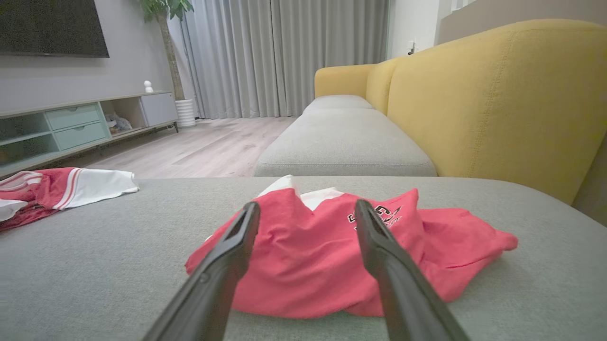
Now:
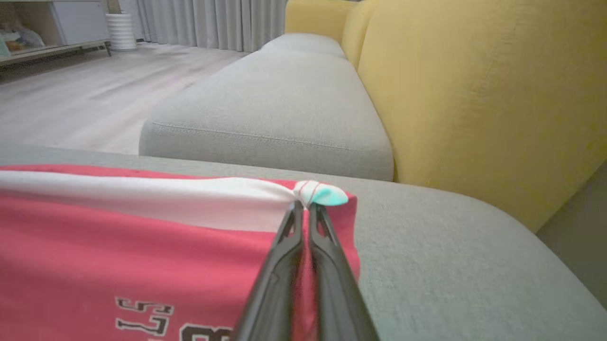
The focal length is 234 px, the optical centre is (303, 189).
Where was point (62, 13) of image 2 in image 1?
[146, 104]
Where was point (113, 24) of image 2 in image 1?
[179, 108]
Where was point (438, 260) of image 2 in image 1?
[479, 199]
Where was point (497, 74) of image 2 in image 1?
[496, 100]
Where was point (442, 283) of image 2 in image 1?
[483, 206]
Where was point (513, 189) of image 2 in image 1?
[533, 175]
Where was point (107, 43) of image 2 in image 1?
[175, 123]
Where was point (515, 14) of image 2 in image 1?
[498, 65]
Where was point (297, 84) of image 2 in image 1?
[350, 130]
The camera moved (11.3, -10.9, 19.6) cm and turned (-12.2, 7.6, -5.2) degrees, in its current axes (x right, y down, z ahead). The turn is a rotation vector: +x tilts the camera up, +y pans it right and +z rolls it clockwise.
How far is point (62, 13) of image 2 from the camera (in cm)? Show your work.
In image 1: (146, 104)
Lens distortion: too large to triangulate
Estimated depth ≈ 173.4 cm
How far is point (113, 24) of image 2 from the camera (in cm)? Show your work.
In image 1: (179, 108)
Lens distortion: too large to triangulate
Estimated depth ≈ 231.4 cm
